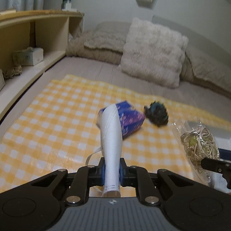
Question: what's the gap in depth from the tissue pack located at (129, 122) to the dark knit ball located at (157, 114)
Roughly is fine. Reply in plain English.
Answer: Estimated 76mm.

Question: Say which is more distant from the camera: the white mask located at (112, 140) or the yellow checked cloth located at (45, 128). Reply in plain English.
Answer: The yellow checked cloth, by depth.

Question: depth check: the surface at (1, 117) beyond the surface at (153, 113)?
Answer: no

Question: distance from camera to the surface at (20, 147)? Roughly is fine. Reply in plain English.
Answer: Roughly 254mm.

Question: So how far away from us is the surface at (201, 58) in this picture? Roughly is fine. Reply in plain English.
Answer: About 819mm.

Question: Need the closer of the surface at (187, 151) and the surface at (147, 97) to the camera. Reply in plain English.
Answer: the surface at (187, 151)

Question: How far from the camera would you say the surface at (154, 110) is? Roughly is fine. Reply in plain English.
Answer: Approximately 447mm.

